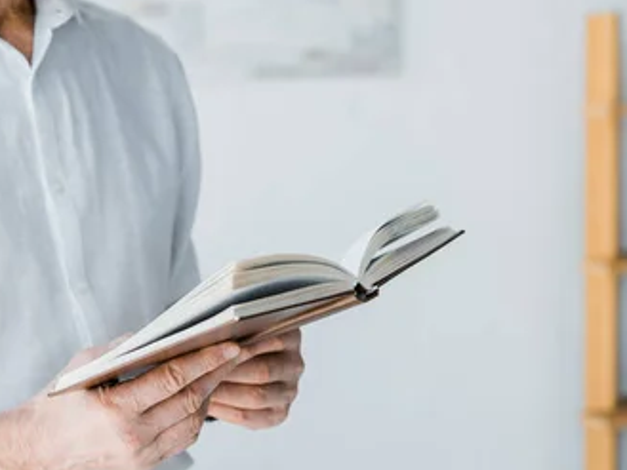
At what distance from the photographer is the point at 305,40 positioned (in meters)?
2.82

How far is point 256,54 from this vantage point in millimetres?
2764

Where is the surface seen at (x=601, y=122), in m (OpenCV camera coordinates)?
(0.62, -0.24, 3.04)

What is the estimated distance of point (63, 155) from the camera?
1323 millimetres

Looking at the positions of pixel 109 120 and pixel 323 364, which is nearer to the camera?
pixel 109 120

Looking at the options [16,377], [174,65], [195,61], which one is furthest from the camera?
[195,61]

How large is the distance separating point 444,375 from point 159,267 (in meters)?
1.73

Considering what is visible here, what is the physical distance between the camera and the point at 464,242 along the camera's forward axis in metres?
3.05

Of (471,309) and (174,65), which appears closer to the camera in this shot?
(174,65)

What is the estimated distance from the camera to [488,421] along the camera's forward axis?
3104 millimetres

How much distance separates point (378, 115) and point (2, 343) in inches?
69.2

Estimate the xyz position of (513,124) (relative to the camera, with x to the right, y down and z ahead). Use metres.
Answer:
(0.43, -0.24, 3.07)

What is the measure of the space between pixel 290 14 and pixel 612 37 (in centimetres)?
71

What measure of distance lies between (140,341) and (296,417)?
196 centimetres

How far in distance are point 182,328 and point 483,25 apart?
221 centimetres

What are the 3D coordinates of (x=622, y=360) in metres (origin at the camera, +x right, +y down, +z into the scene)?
(0.71, 0.29, 3.27)

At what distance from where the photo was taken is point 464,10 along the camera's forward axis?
300cm

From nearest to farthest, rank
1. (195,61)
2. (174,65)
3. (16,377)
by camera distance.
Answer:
(16,377) < (174,65) < (195,61)

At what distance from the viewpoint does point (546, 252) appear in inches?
124

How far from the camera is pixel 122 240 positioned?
4.37 ft

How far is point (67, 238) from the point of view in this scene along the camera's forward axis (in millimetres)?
1290

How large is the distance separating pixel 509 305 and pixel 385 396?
364 millimetres

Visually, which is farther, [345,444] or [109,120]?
[345,444]
